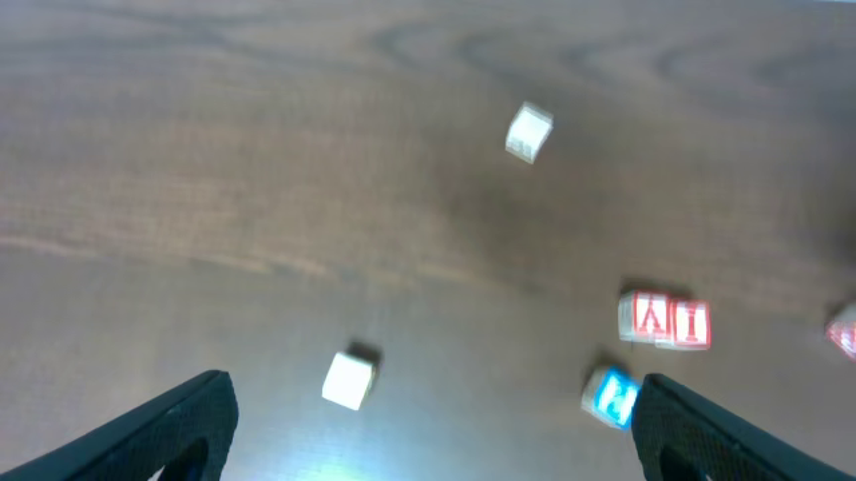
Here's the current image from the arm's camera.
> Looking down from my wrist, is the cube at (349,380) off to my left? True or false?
True.
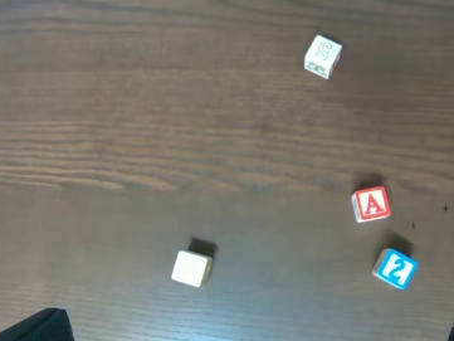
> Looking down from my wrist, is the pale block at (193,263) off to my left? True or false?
True.
